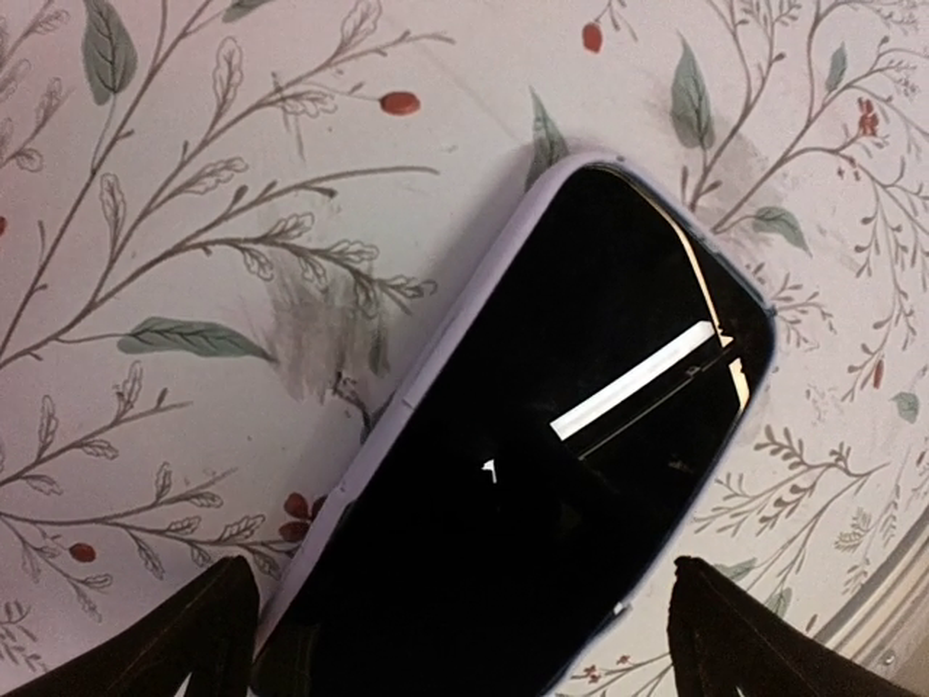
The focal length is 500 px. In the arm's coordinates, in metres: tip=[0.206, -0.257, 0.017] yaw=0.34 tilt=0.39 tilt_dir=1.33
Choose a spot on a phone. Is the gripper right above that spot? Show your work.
Phone: at (520, 485)
Where the gripper would land: (453, 570)
Offset right in the image ~ 0.014 m
Offset up in the image ~ 0.019 m
Image right, in the arm's axes = (cos(yaw), sin(yaw)) = (cos(0.34), sin(0.34)) = (0.943, 0.333)
Image up, in the arm's axes = (-sin(yaw), cos(yaw)) = (-0.333, 0.943)
Move = offset right * image right + offset up * image up = 0.014 * (0.943, 0.333) + 0.019 * (-0.333, 0.943) = (0.007, 0.023) m
Target = tip + move = (0.206, -0.257) + (0.007, 0.023) = (0.213, -0.234) m
Distance to move = sqrt(0.007**2 + 0.023**2) = 0.024 m
Lined up (within 0.02 m)? 0.024 >= 0.02, so no
